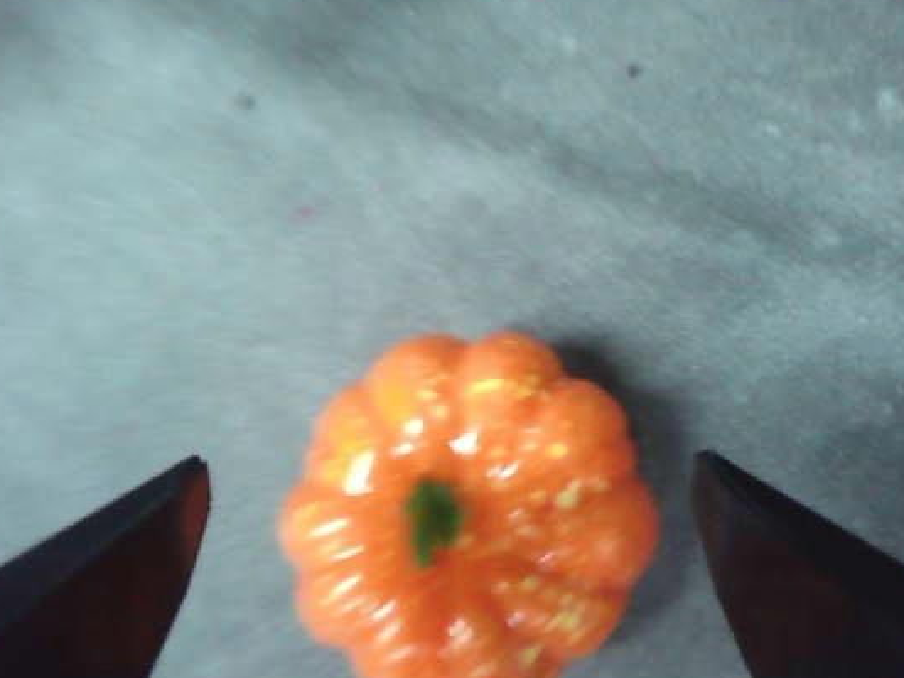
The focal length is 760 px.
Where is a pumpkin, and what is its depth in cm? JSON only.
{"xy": [469, 515], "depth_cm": 15.5}
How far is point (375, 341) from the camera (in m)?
0.223
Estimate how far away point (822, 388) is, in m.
0.195
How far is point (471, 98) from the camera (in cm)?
23.4
